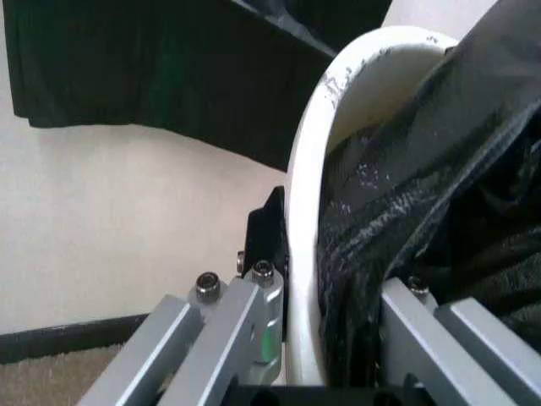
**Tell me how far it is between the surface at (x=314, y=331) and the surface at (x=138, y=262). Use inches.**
15.3 inches.

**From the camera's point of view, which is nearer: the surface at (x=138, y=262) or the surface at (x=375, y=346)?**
The surface at (x=375, y=346).

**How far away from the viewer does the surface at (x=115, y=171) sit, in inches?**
12.6 inches.

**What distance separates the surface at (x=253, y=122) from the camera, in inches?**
12.2 inches.

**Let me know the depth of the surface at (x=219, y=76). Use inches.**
10.9 inches.

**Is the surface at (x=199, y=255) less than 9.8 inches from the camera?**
Nope.

